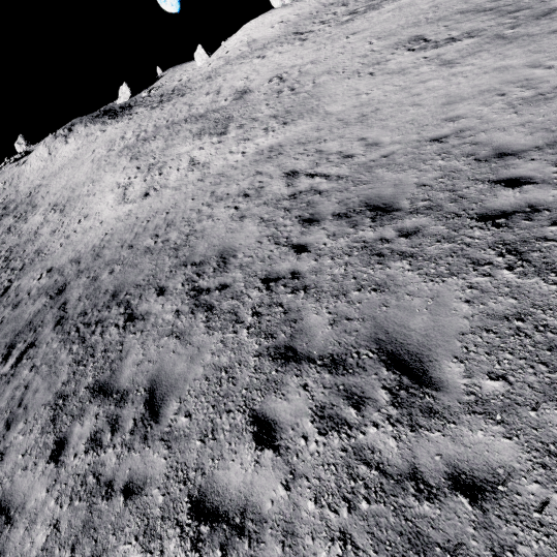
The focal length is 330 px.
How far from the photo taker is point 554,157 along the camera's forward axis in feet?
18.7

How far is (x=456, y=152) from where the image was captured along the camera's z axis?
293 inches

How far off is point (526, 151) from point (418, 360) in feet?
16.8

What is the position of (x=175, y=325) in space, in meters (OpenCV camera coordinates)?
(-2.26, 1.01, 7.30)

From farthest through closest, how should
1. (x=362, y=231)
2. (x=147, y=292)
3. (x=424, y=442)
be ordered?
(x=147, y=292), (x=362, y=231), (x=424, y=442)

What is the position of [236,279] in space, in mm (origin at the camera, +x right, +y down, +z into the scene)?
(-969, 12, 7614)

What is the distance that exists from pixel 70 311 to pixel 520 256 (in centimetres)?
1203

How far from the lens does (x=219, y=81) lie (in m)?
33.5

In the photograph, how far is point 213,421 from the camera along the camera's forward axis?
15.6 feet

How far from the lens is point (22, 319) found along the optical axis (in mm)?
12495

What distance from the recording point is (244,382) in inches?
198

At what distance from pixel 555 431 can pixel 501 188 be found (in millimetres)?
4364

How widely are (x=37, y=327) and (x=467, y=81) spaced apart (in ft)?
52.4

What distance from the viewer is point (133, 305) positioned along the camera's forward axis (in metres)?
9.11

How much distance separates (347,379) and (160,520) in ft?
9.07

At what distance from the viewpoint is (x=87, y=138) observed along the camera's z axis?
4581 cm

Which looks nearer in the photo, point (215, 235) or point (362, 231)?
point (362, 231)

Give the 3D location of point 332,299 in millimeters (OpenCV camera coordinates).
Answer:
(907, 340, 5560)

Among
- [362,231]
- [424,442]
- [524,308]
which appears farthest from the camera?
[362,231]

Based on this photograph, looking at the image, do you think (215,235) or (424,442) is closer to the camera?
(424,442)

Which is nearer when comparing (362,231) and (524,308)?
(524,308)

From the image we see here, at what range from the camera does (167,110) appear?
3567 cm

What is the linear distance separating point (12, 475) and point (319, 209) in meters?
8.11
